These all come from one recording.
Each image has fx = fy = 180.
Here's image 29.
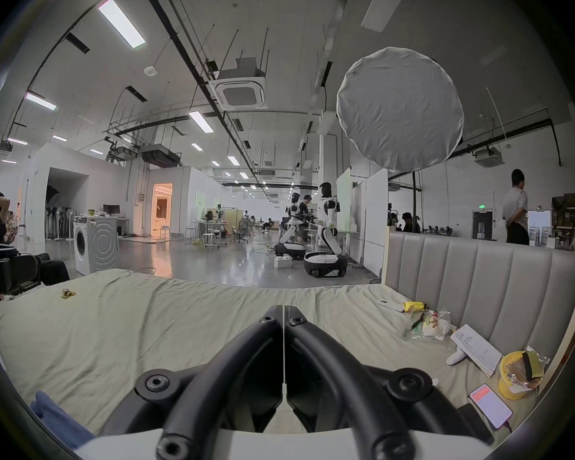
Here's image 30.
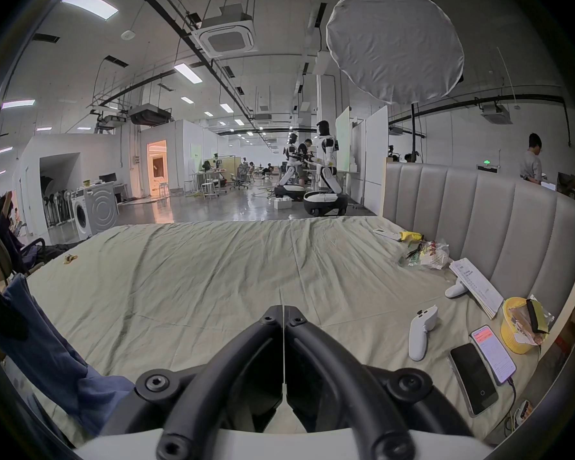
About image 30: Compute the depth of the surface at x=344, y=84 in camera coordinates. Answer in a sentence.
Measured from the camera, the surface at x=344, y=84 is 4.78 metres away.
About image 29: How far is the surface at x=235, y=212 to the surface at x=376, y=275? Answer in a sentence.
The estimated distance from the surface at x=376, y=275 to the surface at x=235, y=212 is 5.58 metres.
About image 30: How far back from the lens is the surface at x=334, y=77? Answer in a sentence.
From where the picture was taken, the surface at x=334, y=77 is about 4.66 metres away.
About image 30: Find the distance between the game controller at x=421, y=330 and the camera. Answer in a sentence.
Relative to the camera, the game controller at x=421, y=330 sits at a depth of 0.26 metres.
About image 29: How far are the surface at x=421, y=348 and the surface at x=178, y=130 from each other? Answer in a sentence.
In the real scene, the surface at x=421, y=348 and the surface at x=178, y=130 are separated by 8.46 metres, point to point.
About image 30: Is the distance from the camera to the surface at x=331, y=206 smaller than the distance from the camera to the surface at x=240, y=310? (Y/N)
N
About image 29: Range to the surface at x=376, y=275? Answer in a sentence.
Along the camera's viewing axis, the surface at x=376, y=275 is 2.73 metres out.
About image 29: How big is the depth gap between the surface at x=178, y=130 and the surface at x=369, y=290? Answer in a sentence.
Relative to the camera, the surface at x=178, y=130 is deeper than the surface at x=369, y=290 by 4.83 metres.
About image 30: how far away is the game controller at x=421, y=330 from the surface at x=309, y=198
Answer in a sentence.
The Euclidean distance from the surface at x=309, y=198 to the game controller at x=421, y=330 measures 2.78 metres.
